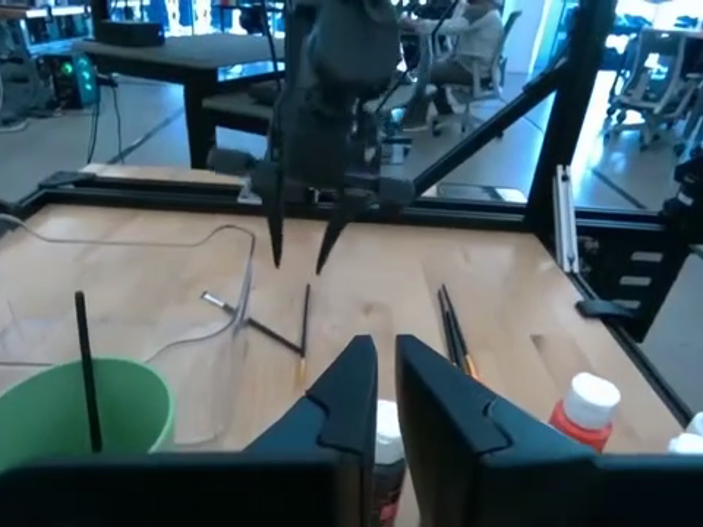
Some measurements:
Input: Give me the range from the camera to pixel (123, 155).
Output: 3136 mm.
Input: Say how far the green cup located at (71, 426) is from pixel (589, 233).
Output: 697 mm.
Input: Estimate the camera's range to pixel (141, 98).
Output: 4406 mm.
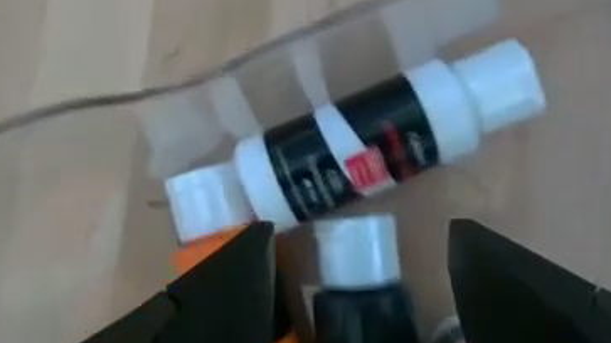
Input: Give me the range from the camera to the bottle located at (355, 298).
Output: 162 mm.
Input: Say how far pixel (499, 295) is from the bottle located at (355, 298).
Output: 81 mm.
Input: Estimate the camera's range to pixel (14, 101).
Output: 215 mm.
